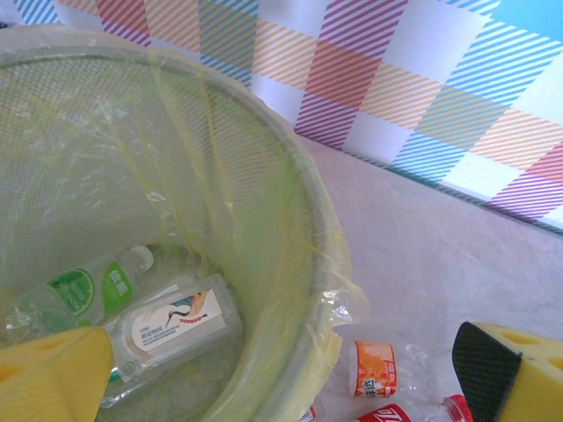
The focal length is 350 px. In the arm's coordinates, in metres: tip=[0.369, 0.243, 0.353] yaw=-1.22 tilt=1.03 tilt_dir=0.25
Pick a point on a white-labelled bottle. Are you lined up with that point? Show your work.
White-labelled bottle: at (171, 325)
Spot straight below the gripper: (253, 379)
Gap right in the picture ≈ -0.060 m
Gap up in the picture ≈ 0.057 m
Picture right, in the arm's axes = (cos(yaw), sin(yaw)) = (cos(-1.22), sin(-1.22)) = (0.344, -0.939)
Picture up, in the arm's axes = (-sin(yaw), cos(yaw)) = (0.939, 0.344)
Move = gap right × picture right + gap up × picture up = -0.060 × (0.344, -0.939) + 0.057 × (0.939, 0.344) = (0.033, 0.076) m
Goal = tip + move = (0.369, 0.243) + (0.033, 0.076) = (0.402, 0.319) m
Length of the move = √(0.033² + 0.076²) = 0.083 m
Lined up (within 0.02 m)? 0.083 ≥ 0.02, so no
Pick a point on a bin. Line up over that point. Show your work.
Bin: at (132, 123)
Spot straight below the gripper: (253, 379)
Gap right in the picture ≈ -0.097 m
Gap up in the picture ≈ 0.179 m
Picture right, in the arm's axes = (cos(yaw), sin(yaw)) = (cos(-1.22), sin(-1.22)) = (0.344, -0.939)
Picture up, in the arm's axes = (-sin(yaw), cos(yaw)) = (0.939, 0.344)
Move = gap right × picture right + gap up × picture up = -0.097 × (0.344, -0.939) + 0.179 × (0.939, 0.344) = (0.135, 0.153) m
Goal = tip + move = (0.369, 0.243) + (0.135, 0.153) = (0.504, 0.396) m
Length of the move = √(0.135² + 0.153²) = 0.204 m
Lined up before the move (within 0.02 m)? 0.204 ≥ 0.02, so no
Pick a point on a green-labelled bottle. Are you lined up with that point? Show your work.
Green-labelled bottle: at (77, 294)
Spot straight below the gripper: (253, 379)
Gap right in the picture ≈ -0.148 m
Gap up in the picture ≈ 0.083 m
Picture right, in the arm's axes = (cos(yaw), sin(yaw)) = (cos(-1.22), sin(-1.22)) = (0.344, -0.939)
Picture up, in the arm's axes = (-sin(yaw), cos(yaw)) = (0.939, 0.344)
Move = gap right × picture right + gap up × picture up = -0.148 × (0.344, -0.939) + 0.083 × (0.939, 0.344) = (0.027, 0.168) m
Goal = tip + move = (0.369, 0.243) + (0.027, 0.168) = (0.396, 0.411) m
Length of the move = √(0.027² + 0.168²) = 0.170 m
Lined up (within 0.02 m)? 0.170 ≥ 0.02, so no
